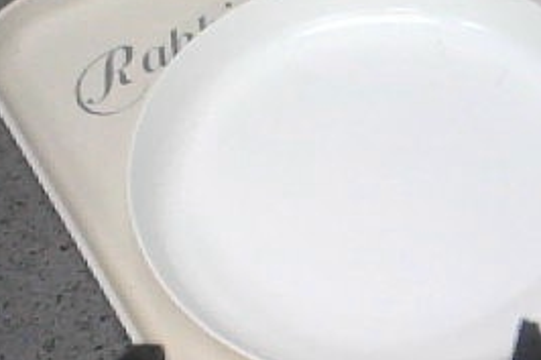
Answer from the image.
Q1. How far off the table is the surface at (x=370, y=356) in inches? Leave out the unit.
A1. 0.0

